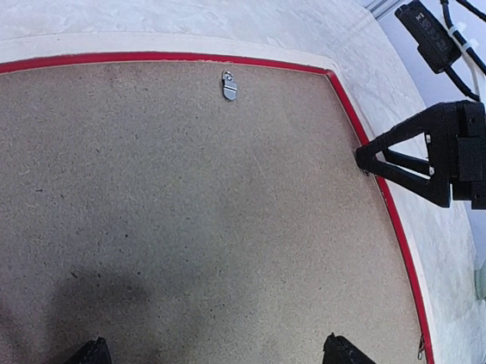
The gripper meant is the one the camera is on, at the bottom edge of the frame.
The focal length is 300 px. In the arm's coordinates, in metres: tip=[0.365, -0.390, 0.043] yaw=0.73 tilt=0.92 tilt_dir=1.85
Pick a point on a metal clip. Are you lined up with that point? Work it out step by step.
Metal clip: pixel (230, 88)
Spot straight below the gripper: (187, 350)
Offset right in the image ≈ 0.025 m
Offset up in the image ≈ 0.136 m
Image right, in the arm's axes = (cos(yaw), sin(yaw)) = (cos(0.73), sin(0.73)) = (0.745, 0.667)
Image up, in the arm's axes = (-sin(yaw), cos(yaw)) = (-0.667, 0.745)
Move = offset right * image right + offset up * image up = 0.025 * (0.745, 0.667) + 0.136 * (-0.667, 0.745) = (-0.072, 0.118) m
Target = tip + move = (0.365, -0.390) + (-0.072, 0.118) = (0.293, -0.272) m
Length of the move = sqrt((-0.072)^2 + 0.118^2) = 0.138 m
Lined up (within 0.02 m)? 0.138 >= 0.02, so no
